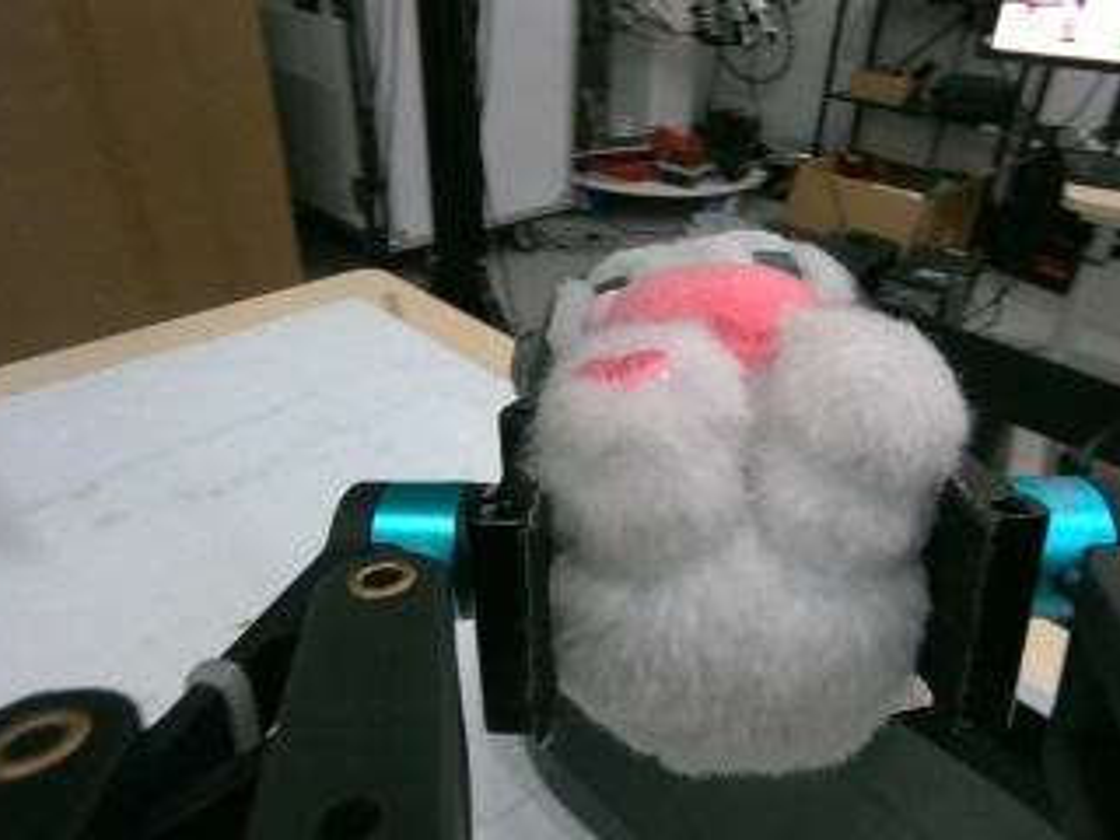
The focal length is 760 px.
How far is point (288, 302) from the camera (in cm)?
70.3
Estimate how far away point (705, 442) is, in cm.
8.0
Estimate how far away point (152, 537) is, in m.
0.418
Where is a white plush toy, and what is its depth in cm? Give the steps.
Location: (740, 509)
Endpoints: (525, 459), (922, 546)
Apparent size = √((922 - 525)² + (546 - 459)²) = 406 px
True size ≈ 4.5 cm
Distance = focal length · true size / apparent size = 760 · 4.5 / 406 = 8.4 cm
